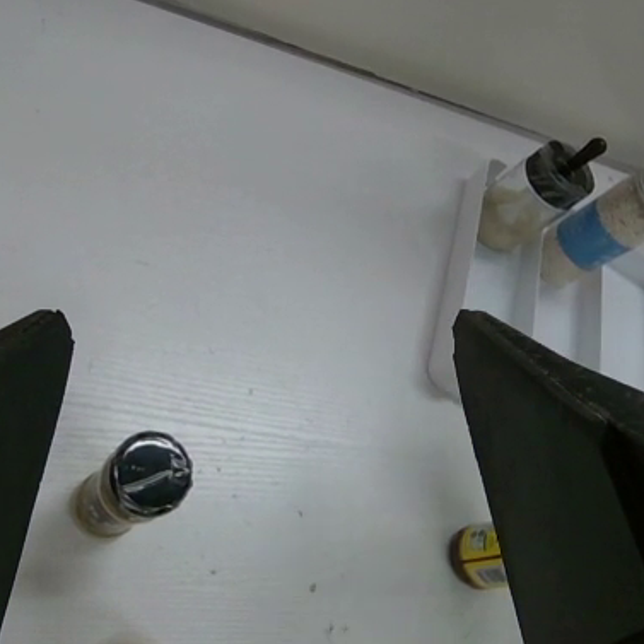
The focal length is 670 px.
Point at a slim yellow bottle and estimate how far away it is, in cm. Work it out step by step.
Position in the image: (477, 554)
Endpoints: (469, 527), (482, 589)
Span in the image = sqrt((482 - 469)**2 + (589 - 527)**2) = 63 px
True span ~ 4.4 cm
Distance = focal length * true span / span in the image = 670 * 4.4 / 63 = 46.8 cm
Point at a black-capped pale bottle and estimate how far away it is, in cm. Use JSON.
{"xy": [538, 187], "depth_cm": 60.2}
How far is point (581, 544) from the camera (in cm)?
8.8
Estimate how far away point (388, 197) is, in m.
0.645
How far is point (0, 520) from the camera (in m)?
0.111
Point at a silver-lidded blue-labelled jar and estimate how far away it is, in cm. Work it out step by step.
Position in the image: (607, 221)
Endpoints: (596, 196), (627, 251)
Span in the image = sqrt((627 - 596)**2 + (251 - 196)**2) = 63 px
True span ~ 5.8 cm
Distance = focal length * true span / span in the image = 670 * 5.8 / 63 = 61.7 cm
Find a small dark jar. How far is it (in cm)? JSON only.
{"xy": [132, 480], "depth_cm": 32.0}
